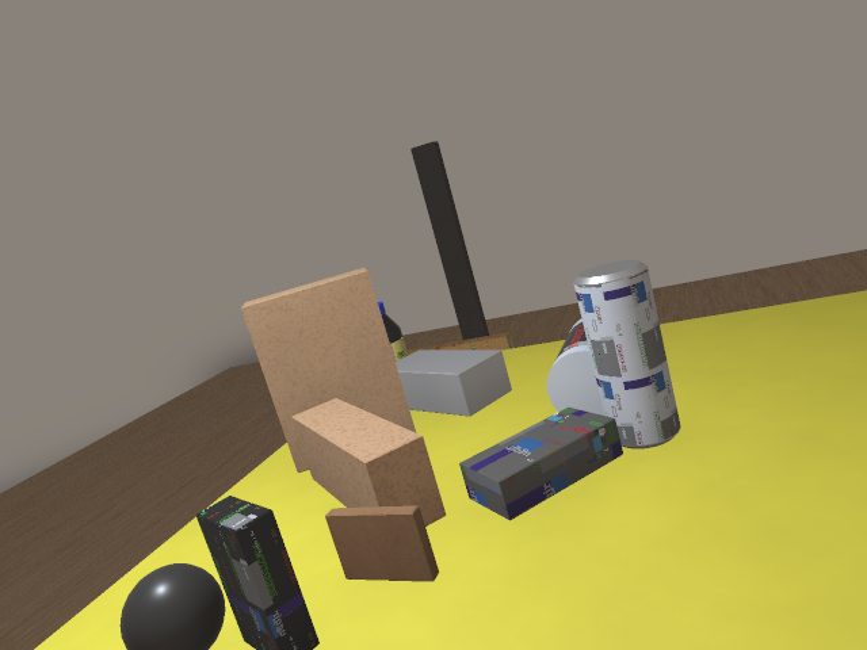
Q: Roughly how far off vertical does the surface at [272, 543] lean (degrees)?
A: 0 deg.
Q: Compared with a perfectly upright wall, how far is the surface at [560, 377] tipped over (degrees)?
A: 0 deg.
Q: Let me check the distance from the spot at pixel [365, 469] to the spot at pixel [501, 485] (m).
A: 0.092 m.
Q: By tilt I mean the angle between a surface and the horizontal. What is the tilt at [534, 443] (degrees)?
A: 0 deg.
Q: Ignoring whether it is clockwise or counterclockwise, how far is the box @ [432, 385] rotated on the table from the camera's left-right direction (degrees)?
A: 47 deg.
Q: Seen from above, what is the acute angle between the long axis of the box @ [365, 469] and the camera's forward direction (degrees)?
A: 26 deg.
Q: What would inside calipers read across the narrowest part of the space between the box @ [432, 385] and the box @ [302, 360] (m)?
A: 0.025 m.
